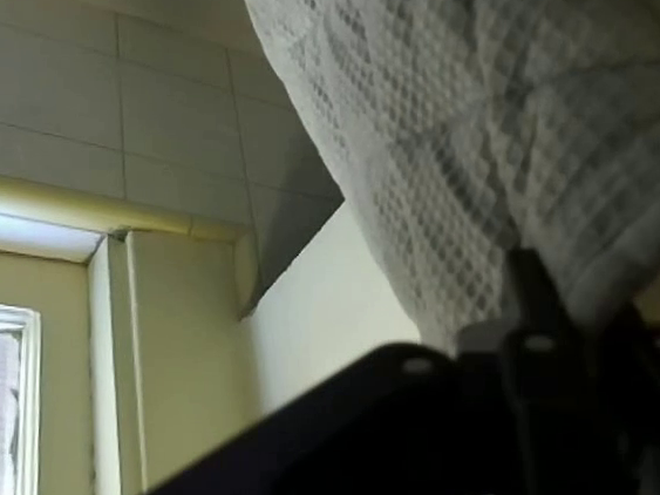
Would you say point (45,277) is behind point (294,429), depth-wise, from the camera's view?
yep

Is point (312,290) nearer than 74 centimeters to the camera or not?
yep

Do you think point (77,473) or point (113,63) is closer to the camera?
Going with point (77,473).

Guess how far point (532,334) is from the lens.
About 13.0 centimeters from the camera.

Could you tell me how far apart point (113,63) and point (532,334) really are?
I get 67.2 centimeters.

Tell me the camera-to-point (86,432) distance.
About 60.6 centimeters.

